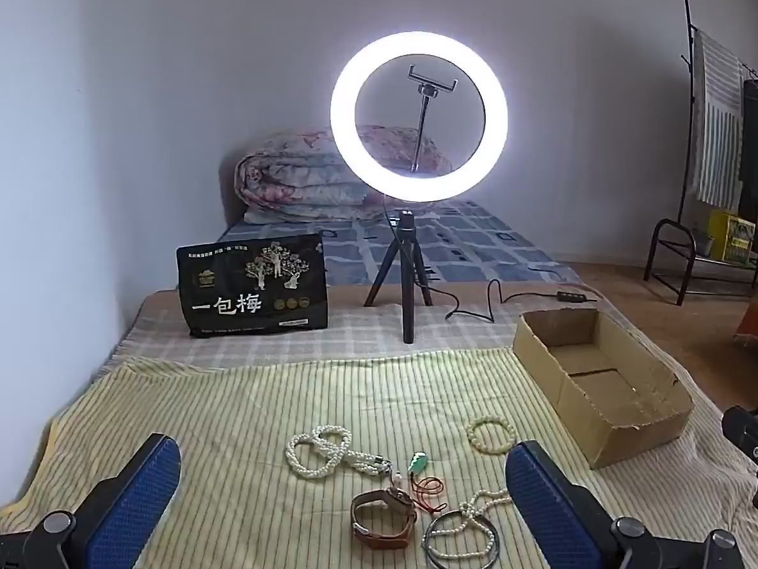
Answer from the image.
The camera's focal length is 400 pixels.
- To centre the black bag @ (249,283) in a zoomed-in view, which direction should the view window pan, left or right?
- Left.
- Starting at the middle of the photo, does the path to the black bag @ (249,283) head away from or towards the right border?
- Away from.
